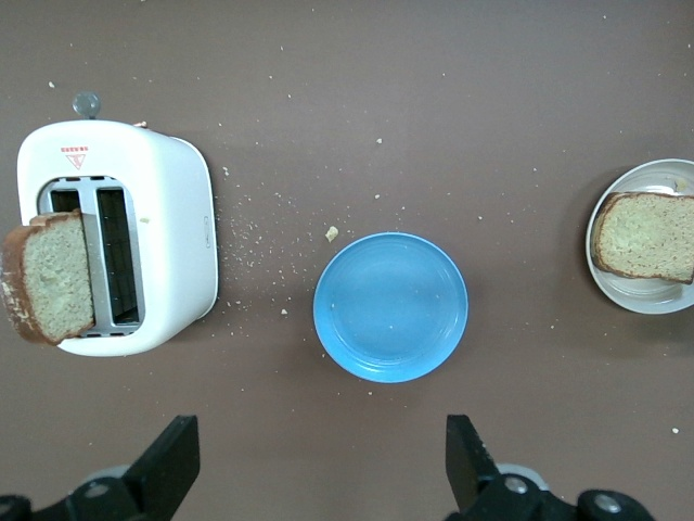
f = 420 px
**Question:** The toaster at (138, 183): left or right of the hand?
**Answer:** Should be left.

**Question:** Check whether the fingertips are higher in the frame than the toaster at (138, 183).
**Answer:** No.

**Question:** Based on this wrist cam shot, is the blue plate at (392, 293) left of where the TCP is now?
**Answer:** No.

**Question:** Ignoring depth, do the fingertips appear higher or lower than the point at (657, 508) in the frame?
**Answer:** In the frame, the fingertips appear higher than the point at (657, 508).

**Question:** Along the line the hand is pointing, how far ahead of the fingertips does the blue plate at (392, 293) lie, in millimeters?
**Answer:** About 389 mm along the axis.

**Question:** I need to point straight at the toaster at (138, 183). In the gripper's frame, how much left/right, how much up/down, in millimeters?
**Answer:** Go 180 mm to the left and 116 mm up.

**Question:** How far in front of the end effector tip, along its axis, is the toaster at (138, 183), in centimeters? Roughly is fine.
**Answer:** 22 cm along the approach axis.

